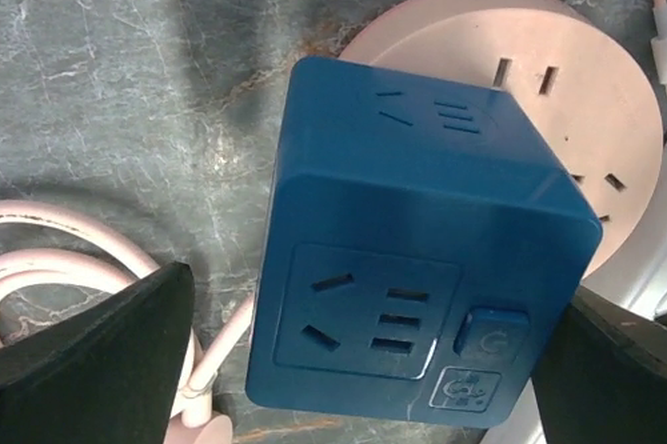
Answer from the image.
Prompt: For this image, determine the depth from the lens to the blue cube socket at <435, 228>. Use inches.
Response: 3.8in

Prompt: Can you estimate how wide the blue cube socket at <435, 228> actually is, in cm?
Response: 5.6cm

